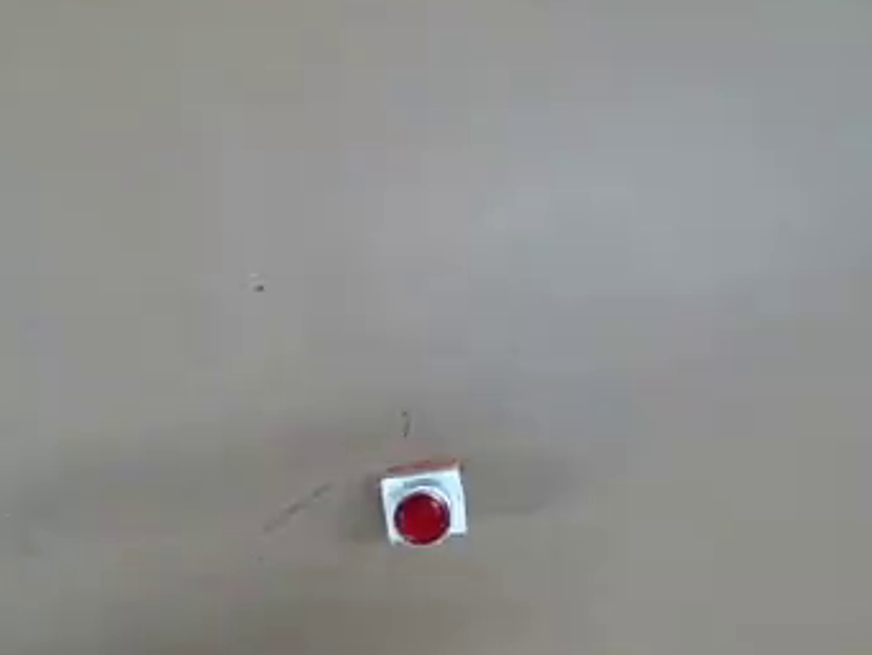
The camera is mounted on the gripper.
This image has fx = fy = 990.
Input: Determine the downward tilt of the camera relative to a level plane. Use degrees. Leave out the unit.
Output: 89
